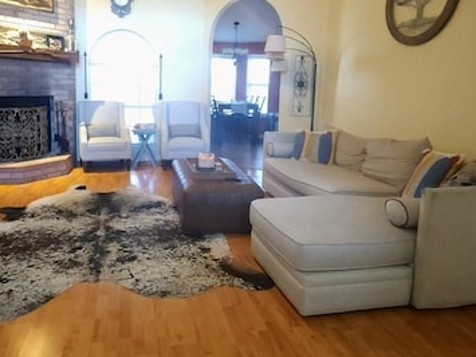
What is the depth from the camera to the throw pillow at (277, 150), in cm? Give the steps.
Opposite edges: (264, 149), (293, 150)
True span across the line of sight ≈ 32.5 cm
Span in pixels = √((293 - 264)² + (150 - 149)²) = 29 px
Focal length ≈ 350 px
Distance from the camera = focal length · true span / span in pixels = 350 · 32.5 / 29 = 392.2 cm
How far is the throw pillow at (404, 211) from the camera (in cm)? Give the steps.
Opposite edges: (384, 211), (419, 211)
True span across the line of sight ≈ 19.0 cm
Span in pixels = 419 - 384 = 35 px
Distance from the camera = focal length · true span / span in pixels = 350 · 19.0 / 35 = 190.0 cm
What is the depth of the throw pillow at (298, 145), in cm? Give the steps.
Opposite edges: (301, 131), (296, 158)
True span across the line of sight ≈ 31.2 cm
Span in pixels = √((301 - 296)² + (158 - 131)²) = 27 px
Distance from the camera = focal length · true span / span in pixels = 350 · 31.2 / 27 = 404.4 cm
